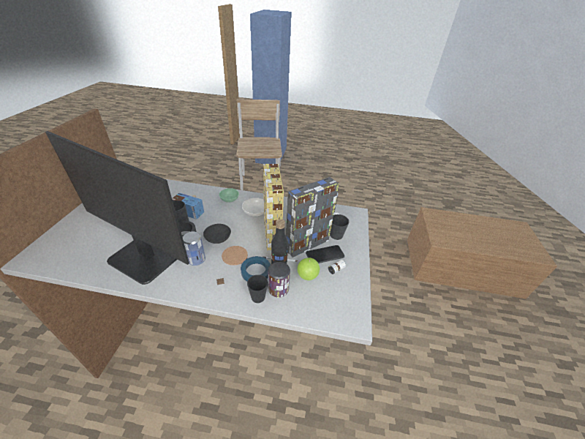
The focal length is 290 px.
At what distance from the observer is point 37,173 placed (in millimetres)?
1120

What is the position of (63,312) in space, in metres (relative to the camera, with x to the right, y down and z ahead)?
(-1.060, 0.428, 1.335)

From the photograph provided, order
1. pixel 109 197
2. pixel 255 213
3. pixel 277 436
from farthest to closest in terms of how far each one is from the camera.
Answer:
pixel 277 436, pixel 255 213, pixel 109 197

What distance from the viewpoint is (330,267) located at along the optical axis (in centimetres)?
108.3

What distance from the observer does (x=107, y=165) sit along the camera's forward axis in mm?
829

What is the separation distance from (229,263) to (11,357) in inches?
65.50

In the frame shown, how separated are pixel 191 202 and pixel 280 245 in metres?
0.518

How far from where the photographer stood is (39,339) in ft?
5.861

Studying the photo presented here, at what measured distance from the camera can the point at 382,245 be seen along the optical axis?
8.458 ft

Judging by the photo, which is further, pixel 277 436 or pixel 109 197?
pixel 277 436

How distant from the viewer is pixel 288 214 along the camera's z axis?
1.051 metres

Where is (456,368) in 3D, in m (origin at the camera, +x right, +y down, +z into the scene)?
(1.013, 0.918, 1.781)

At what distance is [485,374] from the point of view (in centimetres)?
176.0

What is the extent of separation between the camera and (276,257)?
3.378ft

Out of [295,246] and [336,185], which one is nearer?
[336,185]

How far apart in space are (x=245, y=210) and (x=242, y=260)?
302 millimetres

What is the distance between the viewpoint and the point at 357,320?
3.125 feet

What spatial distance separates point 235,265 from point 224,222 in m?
0.258

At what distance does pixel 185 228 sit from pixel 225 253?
0.751ft

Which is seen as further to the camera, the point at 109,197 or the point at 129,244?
the point at 129,244

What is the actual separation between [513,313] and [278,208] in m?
2.101

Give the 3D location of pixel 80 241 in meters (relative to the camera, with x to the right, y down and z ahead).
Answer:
(-0.850, 0.090, 1.159)

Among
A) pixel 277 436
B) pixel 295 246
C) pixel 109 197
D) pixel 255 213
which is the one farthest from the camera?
pixel 277 436
